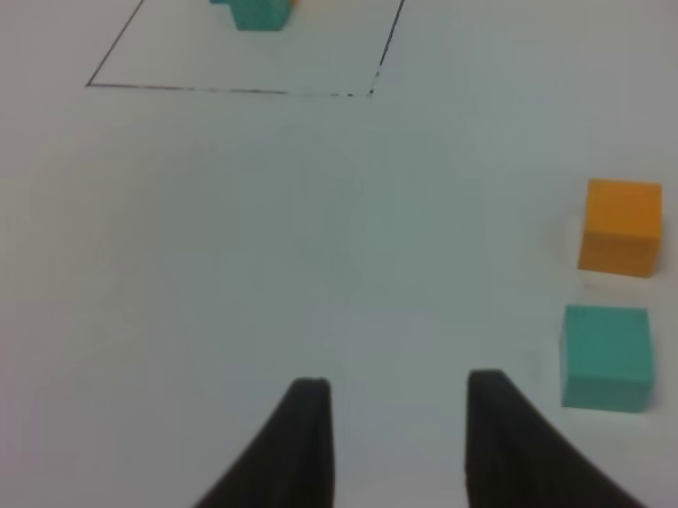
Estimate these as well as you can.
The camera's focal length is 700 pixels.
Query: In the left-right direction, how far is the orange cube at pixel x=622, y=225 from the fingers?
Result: right: 14.5 cm
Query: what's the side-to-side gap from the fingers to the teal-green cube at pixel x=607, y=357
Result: right: 12.0 cm
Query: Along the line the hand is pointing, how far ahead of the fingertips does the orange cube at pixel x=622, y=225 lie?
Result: 25.7 cm
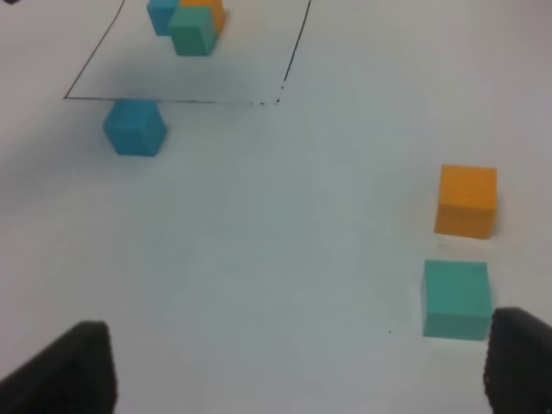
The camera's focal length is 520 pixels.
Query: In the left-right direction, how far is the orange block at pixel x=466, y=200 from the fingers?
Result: right: 14.4 cm
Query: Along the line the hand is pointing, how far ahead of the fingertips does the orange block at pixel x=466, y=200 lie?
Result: 25.7 cm
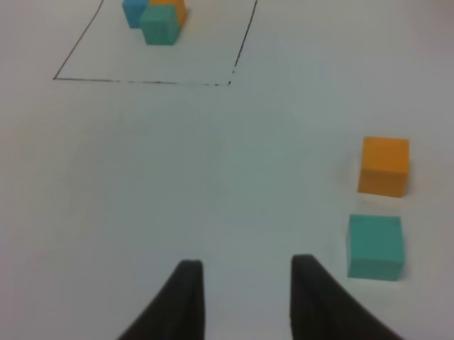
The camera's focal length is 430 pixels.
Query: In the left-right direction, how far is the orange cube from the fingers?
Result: right: 14.4 cm
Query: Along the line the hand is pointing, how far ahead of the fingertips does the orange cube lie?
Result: 25.7 cm
